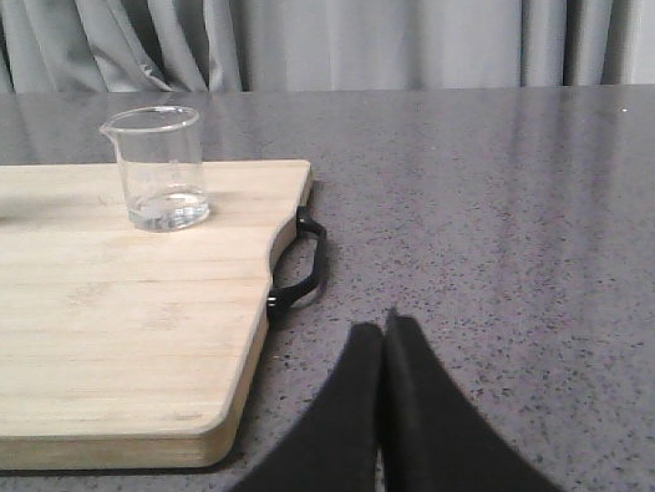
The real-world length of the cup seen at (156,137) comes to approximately 7 centimeters.
